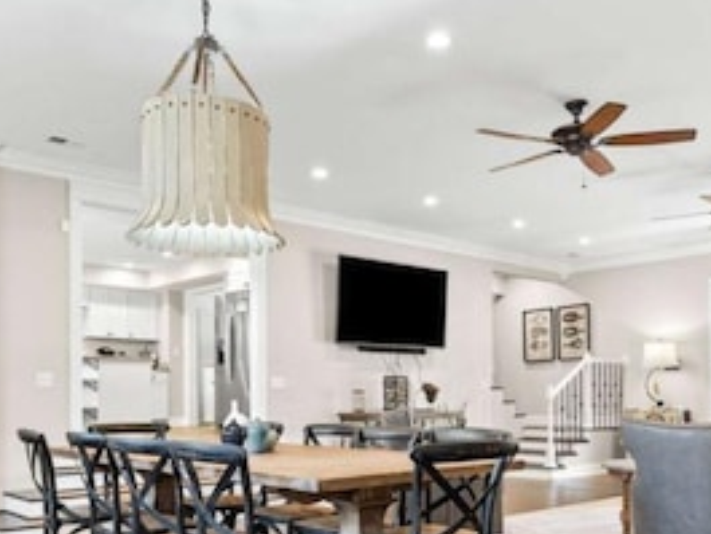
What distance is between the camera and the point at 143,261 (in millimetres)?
10920

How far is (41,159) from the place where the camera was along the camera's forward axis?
6.36 m

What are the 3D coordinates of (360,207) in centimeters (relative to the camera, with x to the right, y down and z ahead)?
(7, -57, 810)

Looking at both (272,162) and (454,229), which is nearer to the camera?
(272,162)

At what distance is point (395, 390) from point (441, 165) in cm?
322

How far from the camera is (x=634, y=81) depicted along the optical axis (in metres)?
4.77

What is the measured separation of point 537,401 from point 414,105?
7.25 meters

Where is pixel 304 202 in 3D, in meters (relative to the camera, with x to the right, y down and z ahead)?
(-0.50, -0.61, 7.90)

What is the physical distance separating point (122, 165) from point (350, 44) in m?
2.96

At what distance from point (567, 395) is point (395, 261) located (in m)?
3.27

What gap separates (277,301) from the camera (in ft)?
25.9

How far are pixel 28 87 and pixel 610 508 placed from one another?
5.46 m

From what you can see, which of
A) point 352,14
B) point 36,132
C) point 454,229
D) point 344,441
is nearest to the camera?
point 352,14

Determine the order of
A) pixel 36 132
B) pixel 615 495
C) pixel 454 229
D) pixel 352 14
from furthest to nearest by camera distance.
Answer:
pixel 454 229
pixel 615 495
pixel 36 132
pixel 352 14

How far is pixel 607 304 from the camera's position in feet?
34.7

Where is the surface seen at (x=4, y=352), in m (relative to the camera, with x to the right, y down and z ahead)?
(-2.70, 0.69, 6.06)

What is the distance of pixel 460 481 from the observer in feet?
9.07

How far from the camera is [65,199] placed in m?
6.58

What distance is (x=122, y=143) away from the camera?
6.05 m

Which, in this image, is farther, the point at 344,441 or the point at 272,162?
the point at 272,162

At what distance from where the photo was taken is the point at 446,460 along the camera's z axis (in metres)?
2.48

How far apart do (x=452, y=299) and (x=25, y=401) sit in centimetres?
517

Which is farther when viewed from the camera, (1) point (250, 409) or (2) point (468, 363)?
(2) point (468, 363)
